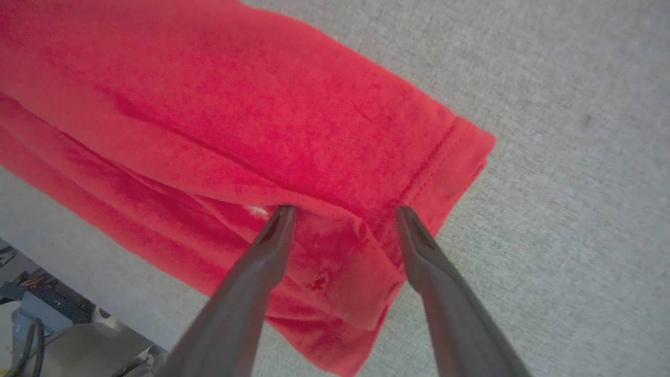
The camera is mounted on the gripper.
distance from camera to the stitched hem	10.4cm.
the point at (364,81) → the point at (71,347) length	41.2cm.
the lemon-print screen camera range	Not in frame.
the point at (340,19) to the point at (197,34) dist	6.5cm.
